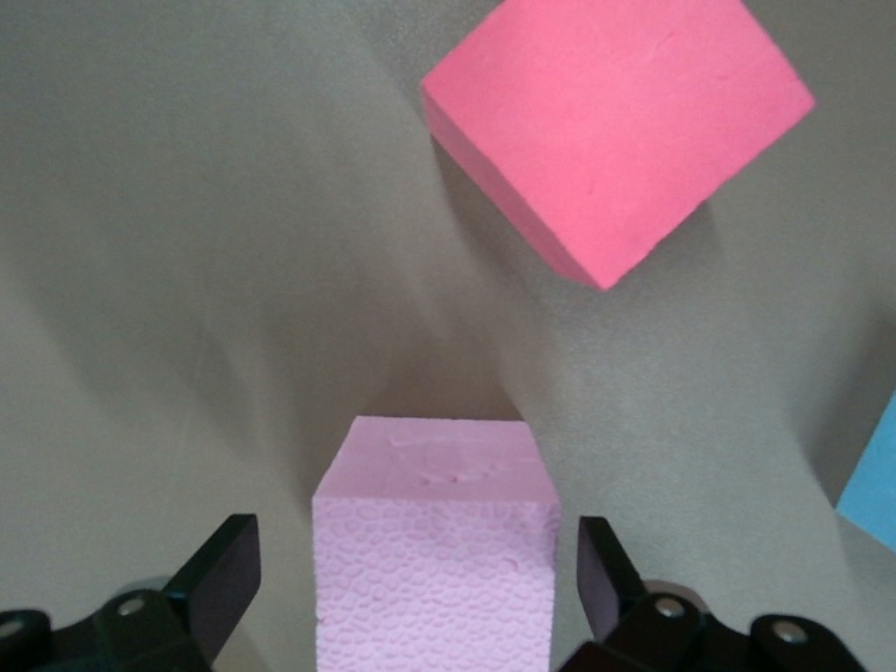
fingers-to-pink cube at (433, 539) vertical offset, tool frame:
Up 17 mm.
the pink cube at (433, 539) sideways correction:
Right 6 mm.
